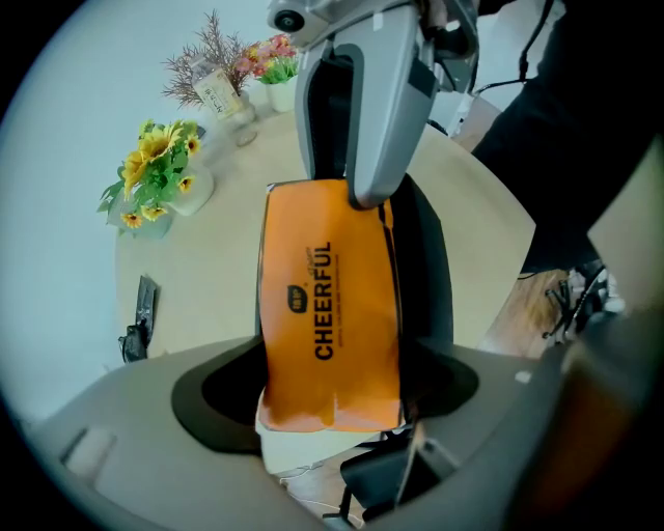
**whats closer to the camera the point at (219, 339) or the point at (339, 334)**
the point at (339, 334)

**what depth is the point at (377, 249) at
(Unit: mm)**
92mm

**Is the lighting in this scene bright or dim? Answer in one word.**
Bright

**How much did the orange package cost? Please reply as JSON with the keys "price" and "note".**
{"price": null, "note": "The photo doesn't show what the package cost, so I can't tell."}

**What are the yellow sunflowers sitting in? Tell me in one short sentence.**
The yellow sunflowers are in a pale pot on the table.

**Camera distance of the tissue pack @ (331, 301) (mm)?**
82mm

**Seen from the camera, which is farther off, the point at (278, 284) or the point at (240, 291)?**
the point at (240, 291)

